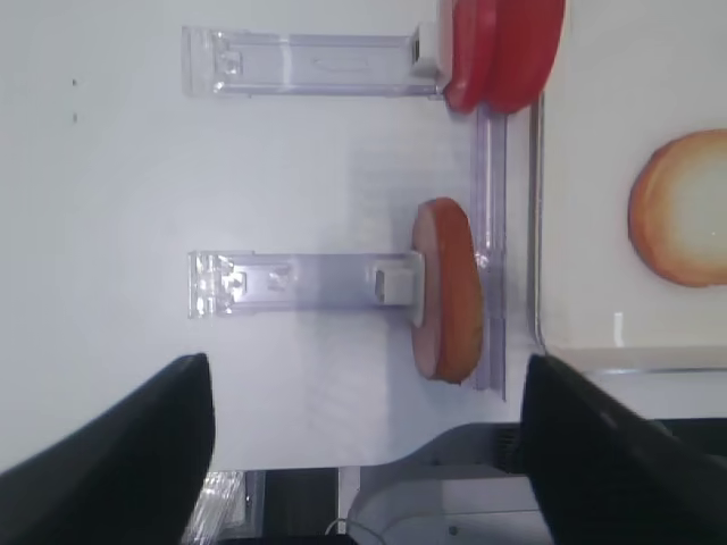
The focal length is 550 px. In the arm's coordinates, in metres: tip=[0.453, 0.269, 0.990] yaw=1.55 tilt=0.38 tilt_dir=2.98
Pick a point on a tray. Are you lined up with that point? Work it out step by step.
Tray: at (637, 80)
Spot straight below the gripper: (344, 294)
Error right in the image ≈ 0.179 m
Error up in the image ≈ 0.129 m
Image right, in the arm's axes = (cos(yaw), sin(yaw)) = (cos(1.55), sin(1.55)) = (0.021, 1.000)
Image up, in the arm's axes = (-sin(yaw), cos(yaw)) = (-1.000, 0.021)
Move = error right × image right + error up × image up = 0.179 × (0.021, 1.000) + 0.129 × (-1.000, 0.021) = (-0.125, 0.182) m
Goal = tip + move = (0.453, 0.269) + (-0.125, 0.182) = (0.328, 0.451) m
Length of the move = √((-0.125)² + 0.182²) = 0.221 m
Lined up (within 0.02 m)? 0.221 ≥ 0.02, so no
